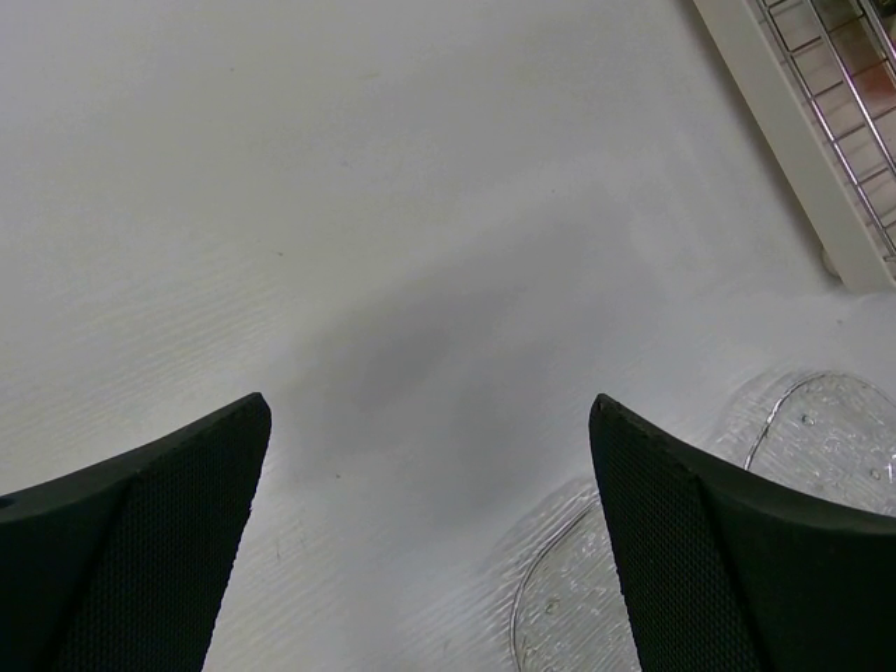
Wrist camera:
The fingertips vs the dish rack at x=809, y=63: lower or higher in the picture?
lower

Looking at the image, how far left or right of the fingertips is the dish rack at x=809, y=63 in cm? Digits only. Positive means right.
+24.1

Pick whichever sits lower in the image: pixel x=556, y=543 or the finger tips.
pixel x=556, y=543

